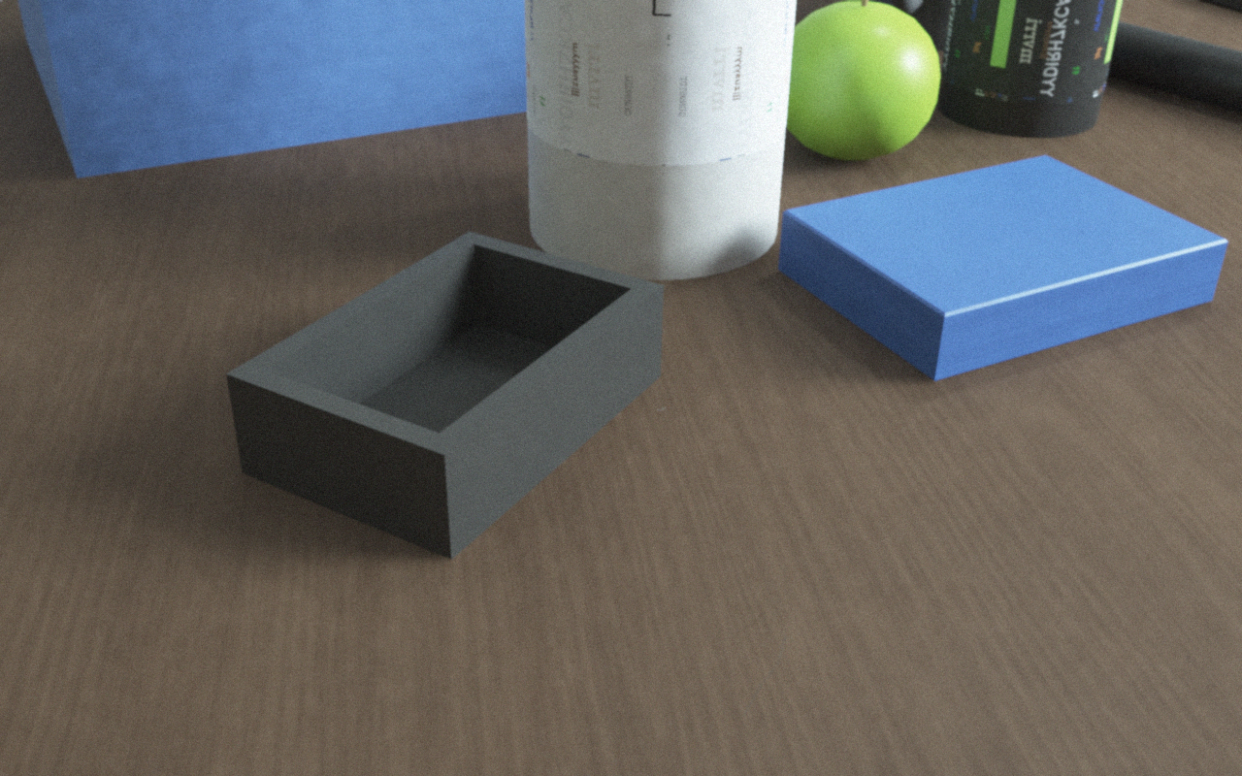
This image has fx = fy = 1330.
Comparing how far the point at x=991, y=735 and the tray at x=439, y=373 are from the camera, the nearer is the point at x=991, y=735.
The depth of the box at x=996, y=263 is 40.1 centimetres.
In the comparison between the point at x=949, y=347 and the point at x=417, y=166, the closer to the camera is the point at x=949, y=347.
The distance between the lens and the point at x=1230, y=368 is 39.3 centimetres.
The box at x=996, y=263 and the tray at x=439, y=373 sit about 17.0 centimetres from each other.
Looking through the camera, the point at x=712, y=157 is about 41.9 centimetres away.
